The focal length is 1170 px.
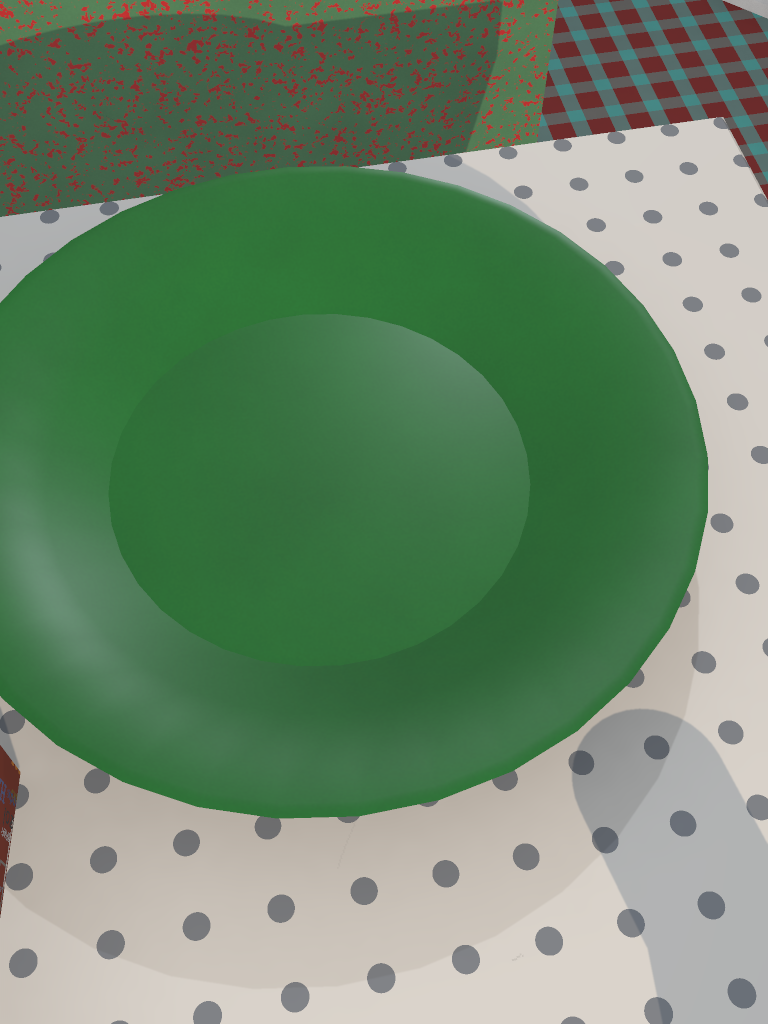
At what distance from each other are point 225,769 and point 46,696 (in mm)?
41

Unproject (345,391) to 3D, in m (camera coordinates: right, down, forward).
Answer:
(-0.010, -0.031, 0.304)

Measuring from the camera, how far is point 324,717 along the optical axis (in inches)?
9.85

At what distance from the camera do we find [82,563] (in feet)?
0.894

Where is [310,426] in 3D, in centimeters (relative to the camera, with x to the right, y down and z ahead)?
(-1.9, -2.2, 29.8)

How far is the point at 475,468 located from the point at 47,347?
11.3cm

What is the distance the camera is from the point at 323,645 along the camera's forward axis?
0.874 ft

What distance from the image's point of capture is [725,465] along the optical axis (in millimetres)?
298

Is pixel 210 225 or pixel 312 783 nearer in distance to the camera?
pixel 312 783

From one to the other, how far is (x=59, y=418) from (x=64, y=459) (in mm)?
12

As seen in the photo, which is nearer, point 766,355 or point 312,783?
point 312,783

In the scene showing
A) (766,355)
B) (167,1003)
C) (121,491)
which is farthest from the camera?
(766,355)

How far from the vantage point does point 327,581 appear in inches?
10.82

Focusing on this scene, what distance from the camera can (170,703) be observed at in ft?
0.819

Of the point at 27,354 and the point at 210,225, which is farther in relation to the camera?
the point at 210,225

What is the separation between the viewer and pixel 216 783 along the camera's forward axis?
234 mm

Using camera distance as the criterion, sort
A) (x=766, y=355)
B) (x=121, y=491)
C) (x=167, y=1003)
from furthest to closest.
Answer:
(x=766, y=355) > (x=121, y=491) > (x=167, y=1003)

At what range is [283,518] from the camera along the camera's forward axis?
0.932 ft

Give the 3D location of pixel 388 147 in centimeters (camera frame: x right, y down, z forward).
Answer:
(0.2, -18.2, 58.6)

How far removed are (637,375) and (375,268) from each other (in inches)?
3.08

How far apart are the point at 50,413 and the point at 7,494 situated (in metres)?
0.026

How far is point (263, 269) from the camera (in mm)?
319

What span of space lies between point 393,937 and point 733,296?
0.197 meters
